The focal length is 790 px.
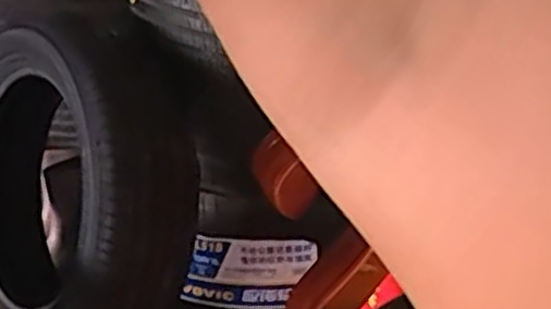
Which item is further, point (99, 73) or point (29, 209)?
point (29, 209)

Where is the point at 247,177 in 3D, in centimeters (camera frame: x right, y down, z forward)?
(-4.5, 3.8, 127.1)

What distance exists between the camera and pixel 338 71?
0.483ft

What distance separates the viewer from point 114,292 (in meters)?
1.18

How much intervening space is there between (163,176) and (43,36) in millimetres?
282

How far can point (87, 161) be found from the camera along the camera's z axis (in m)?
1.11

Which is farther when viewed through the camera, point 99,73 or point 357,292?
point 99,73

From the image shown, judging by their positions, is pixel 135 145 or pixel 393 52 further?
pixel 135 145

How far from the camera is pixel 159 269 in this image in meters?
1.21

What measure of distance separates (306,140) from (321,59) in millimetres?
25

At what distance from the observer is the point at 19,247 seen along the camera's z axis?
1501 millimetres

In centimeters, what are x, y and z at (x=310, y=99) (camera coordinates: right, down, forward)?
(0.7, -1.1, 15.5)

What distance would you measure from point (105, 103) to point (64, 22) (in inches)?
7.57

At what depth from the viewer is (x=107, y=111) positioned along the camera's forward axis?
111.5cm

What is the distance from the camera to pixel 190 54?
1259 mm

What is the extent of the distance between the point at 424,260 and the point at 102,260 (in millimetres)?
1010

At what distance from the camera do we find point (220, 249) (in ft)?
4.44

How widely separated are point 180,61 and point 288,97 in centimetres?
113.7

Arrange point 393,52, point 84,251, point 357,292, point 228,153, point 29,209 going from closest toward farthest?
point 393,52 < point 357,292 < point 84,251 < point 228,153 < point 29,209

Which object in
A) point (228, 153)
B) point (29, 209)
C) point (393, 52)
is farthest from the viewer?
point (29, 209)

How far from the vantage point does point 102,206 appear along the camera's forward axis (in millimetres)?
1100

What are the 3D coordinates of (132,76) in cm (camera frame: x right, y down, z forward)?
(-21.3, -11.6, 116.3)

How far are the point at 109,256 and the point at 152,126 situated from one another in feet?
0.65
